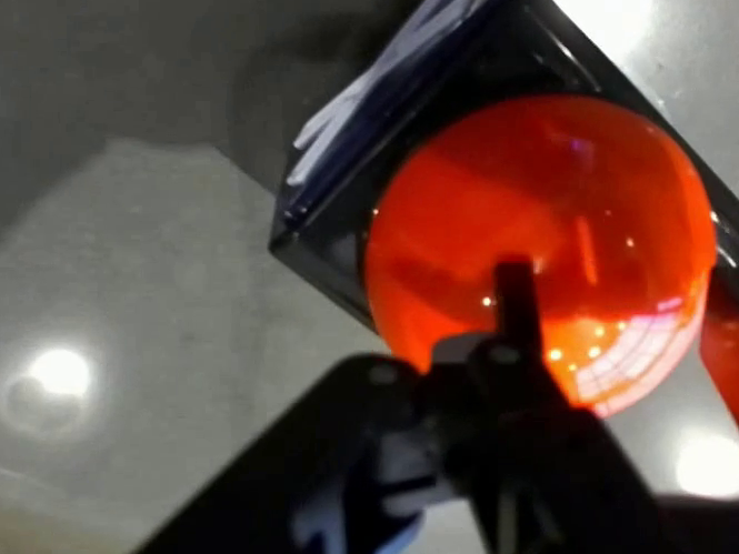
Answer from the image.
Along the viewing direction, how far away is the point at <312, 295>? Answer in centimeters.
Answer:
29.5 cm
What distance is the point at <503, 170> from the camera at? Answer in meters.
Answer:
0.170 m
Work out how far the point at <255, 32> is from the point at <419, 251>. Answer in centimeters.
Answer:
11.3 cm
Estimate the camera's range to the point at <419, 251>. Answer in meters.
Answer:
0.178 m
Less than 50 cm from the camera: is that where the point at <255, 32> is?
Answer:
yes
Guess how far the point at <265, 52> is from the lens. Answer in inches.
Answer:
10.1 in
